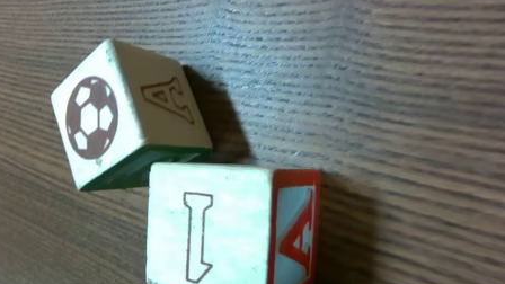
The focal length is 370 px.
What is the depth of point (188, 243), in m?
0.076
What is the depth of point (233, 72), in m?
0.105
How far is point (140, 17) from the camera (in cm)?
12.6
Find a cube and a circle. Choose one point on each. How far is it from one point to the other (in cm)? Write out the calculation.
Cube: pixel (231, 212), depth ≈ 7.1 cm
Circle: pixel (90, 116), depth ≈ 9.5 cm
Gap in the image plane ≈ 4.1 cm
Depth gap = 9.5 - 7.1 = 2.4 cm
Distance = √(gap in the image plane² + depth gap²) = √(4.1² + 2.4²) = 4.8 cm
